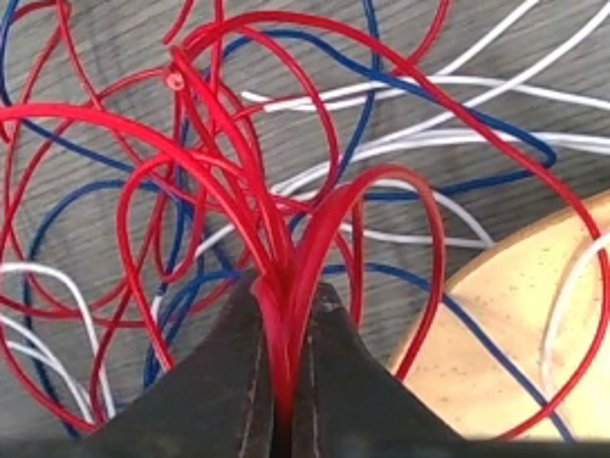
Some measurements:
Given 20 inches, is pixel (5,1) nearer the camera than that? Yes
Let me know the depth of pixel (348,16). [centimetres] About 22.4 centimetres
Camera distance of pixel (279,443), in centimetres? About 9.3 centimetres
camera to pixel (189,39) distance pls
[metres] About 0.237 metres
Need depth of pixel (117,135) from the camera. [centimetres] About 25.0 centimetres
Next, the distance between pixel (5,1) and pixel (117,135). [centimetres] About 6.1 centimetres
